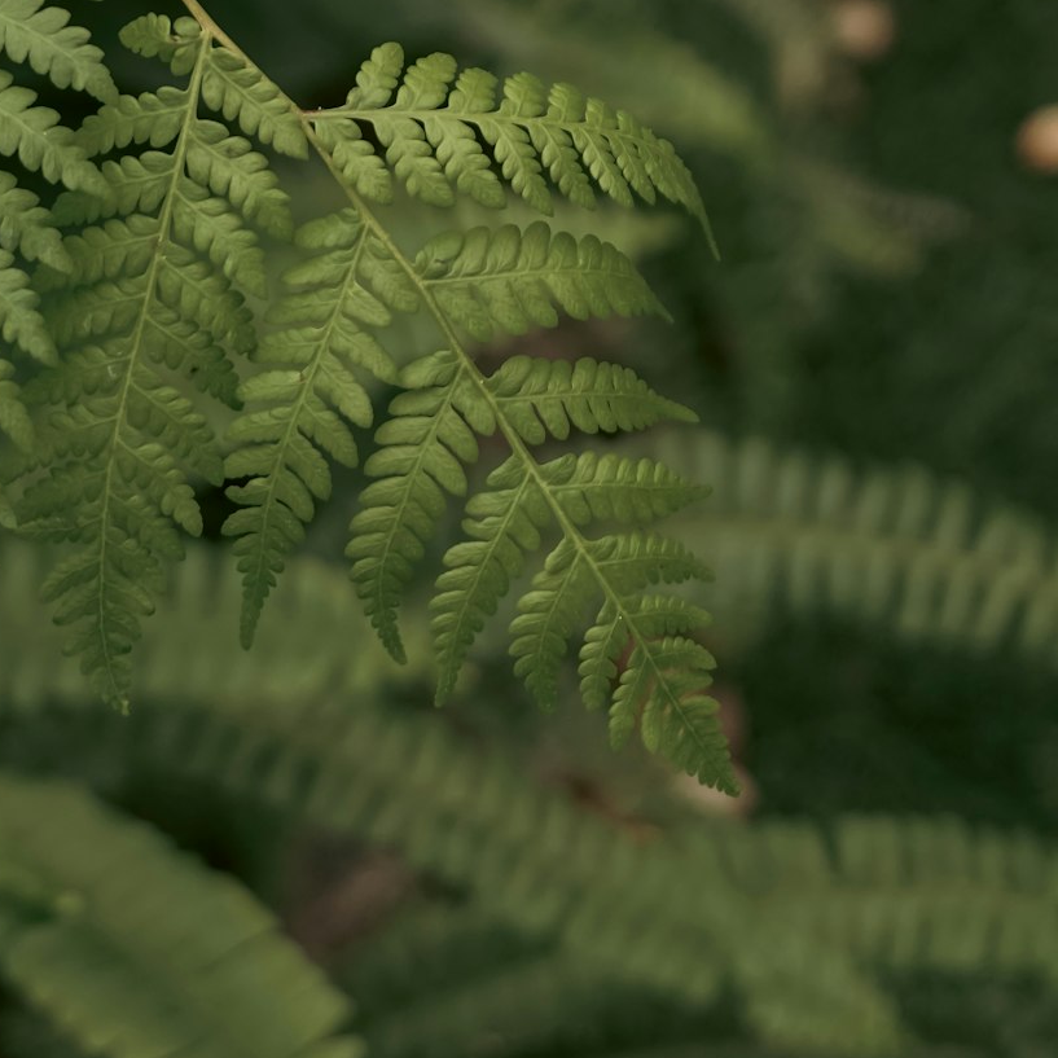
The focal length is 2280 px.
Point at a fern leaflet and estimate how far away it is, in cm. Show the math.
Location: (145, 334)
Edges: (101, 693), (198, 27)
Apparent size = sqrt((198 - 101)^2 + (693 - 27)^2) = 673 px
Physical size: about 8.5 cm
Depth = focal length * physical size / apparent size = 2280 * 8.5 / 673 = 28.8 cm
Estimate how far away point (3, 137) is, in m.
0.278
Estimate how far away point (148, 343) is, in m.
0.286
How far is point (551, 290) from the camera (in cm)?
29.2
